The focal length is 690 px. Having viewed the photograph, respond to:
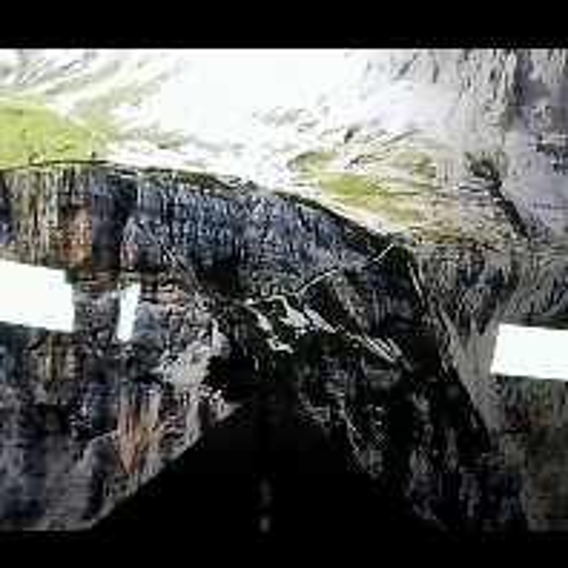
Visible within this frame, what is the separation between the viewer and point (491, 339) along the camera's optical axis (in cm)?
46.6

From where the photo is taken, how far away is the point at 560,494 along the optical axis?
49.9 cm

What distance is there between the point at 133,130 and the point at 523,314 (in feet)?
0.92

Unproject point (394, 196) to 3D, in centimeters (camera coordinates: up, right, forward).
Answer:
(5.4, 6.8, 43.3)

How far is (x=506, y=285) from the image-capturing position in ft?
1.51

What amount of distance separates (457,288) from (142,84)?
23.4 cm

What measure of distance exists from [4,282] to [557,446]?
0.39m

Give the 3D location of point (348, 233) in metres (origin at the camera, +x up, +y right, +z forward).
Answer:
(0.031, 0.040, 0.429)

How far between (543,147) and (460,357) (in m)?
0.14

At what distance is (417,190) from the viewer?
0.44m

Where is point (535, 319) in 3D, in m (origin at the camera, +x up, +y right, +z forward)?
(-0.024, 0.169, 0.472)

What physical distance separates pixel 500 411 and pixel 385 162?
0.624 feet

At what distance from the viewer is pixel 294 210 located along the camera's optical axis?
1.373 ft

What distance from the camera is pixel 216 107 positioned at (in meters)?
0.40

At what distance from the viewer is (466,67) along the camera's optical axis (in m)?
0.43

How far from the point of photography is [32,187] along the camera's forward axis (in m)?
0.38

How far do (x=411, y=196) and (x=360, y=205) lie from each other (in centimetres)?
3.4

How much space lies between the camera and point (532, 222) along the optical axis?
45.7 cm
